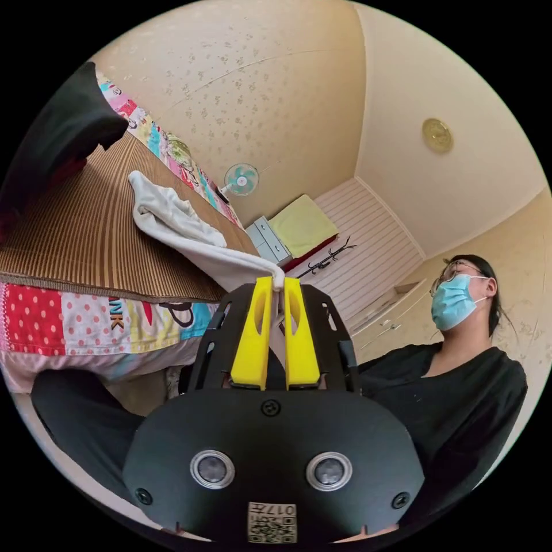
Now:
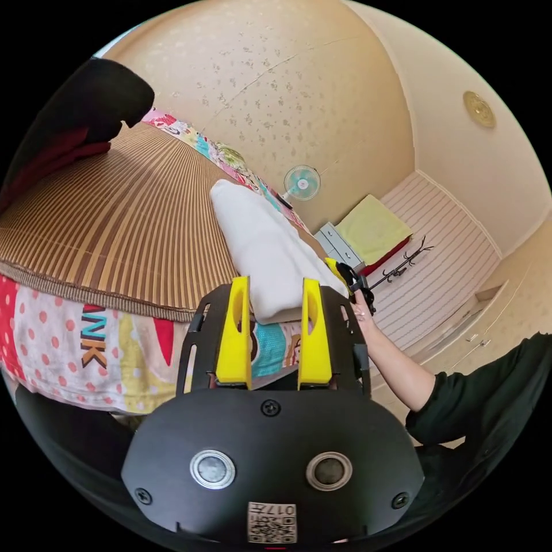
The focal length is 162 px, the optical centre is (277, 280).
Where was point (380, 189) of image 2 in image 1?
[316, 190]
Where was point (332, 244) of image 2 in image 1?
[264, 237]
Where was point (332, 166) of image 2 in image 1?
[272, 166]
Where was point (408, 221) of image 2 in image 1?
[337, 221]
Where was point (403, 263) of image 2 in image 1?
[328, 258]
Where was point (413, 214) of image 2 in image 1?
[343, 216]
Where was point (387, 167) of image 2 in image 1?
[326, 172]
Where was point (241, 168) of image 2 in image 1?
[186, 163]
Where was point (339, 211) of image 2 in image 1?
[273, 207]
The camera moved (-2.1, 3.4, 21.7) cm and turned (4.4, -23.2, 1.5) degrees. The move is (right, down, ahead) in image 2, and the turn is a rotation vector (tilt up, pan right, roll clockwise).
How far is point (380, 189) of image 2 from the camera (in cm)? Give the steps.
Match in image 1: (316, 190)
Lens distortion: too large to triangulate
Estimated depth ≈ 263.6 cm
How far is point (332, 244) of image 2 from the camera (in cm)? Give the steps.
Match in image 1: (264, 237)
Lens distortion: small
Corrected for the turn = (264, 237) rotated by (-4.4, 23.2, -1.5) degrees = (330, 248)
Disparity in y = 248 − 244 = 4 px, too small to triangulate
Estimated depth ≈ 276.9 cm
